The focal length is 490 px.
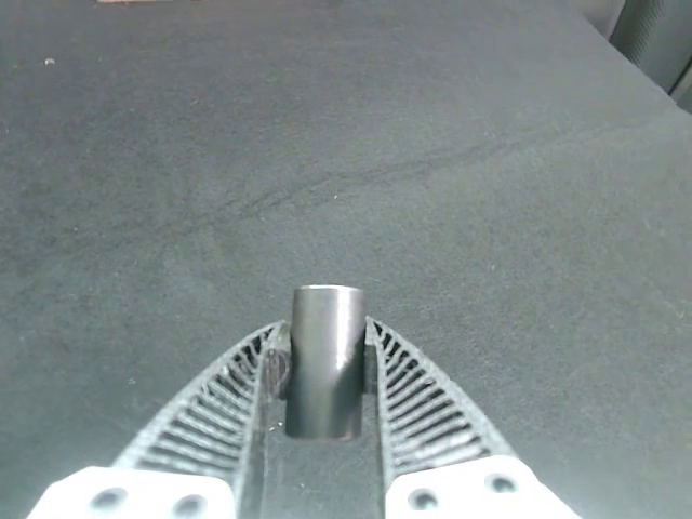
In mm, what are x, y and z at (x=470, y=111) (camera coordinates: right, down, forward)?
(93, -99, 350)

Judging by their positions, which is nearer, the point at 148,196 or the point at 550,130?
the point at 148,196

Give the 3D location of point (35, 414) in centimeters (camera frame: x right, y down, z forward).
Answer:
(-11.7, 6.3, 18.9)

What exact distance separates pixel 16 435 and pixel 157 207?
0.12 meters

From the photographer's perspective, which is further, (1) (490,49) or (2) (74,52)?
(1) (490,49)

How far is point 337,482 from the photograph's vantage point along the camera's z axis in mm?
197

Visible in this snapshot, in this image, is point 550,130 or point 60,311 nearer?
point 60,311

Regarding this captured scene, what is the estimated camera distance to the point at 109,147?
0.27 m

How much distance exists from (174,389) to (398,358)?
0.413ft

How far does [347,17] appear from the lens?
39.1 centimetres

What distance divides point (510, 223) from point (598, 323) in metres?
0.07

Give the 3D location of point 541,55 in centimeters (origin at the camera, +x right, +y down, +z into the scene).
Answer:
(16.8, -16.4, 41.2)

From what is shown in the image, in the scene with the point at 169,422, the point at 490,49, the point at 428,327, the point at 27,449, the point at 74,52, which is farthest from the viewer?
the point at 490,49

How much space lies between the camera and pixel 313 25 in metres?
0.38

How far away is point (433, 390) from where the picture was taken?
0.331 ft

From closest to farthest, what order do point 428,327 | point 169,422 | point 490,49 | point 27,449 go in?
point 169,422 → point 27,449 → point 428,327 → point 490,49

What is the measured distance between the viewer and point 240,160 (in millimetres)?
283

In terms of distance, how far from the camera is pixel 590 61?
422 millimetres

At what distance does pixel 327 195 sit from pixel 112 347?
0.445 feet

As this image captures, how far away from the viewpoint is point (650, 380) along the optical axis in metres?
0.25

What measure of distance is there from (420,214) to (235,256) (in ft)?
0.36

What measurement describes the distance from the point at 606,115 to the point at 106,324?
1.224 feet

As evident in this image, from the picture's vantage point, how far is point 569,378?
24.1cm
